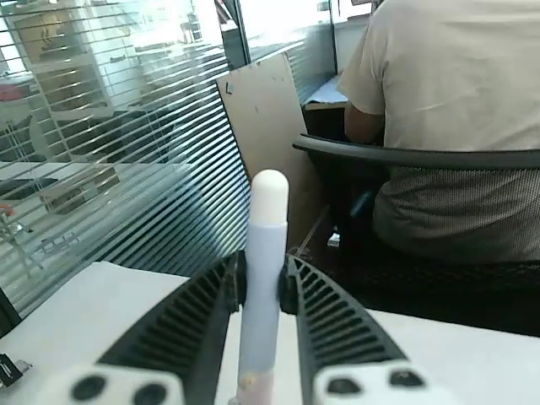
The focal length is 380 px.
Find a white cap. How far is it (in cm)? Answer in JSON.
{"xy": [268, 207], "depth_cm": 13.2}
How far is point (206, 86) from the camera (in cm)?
115.6
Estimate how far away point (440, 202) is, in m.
0.714
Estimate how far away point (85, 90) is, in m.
0.822
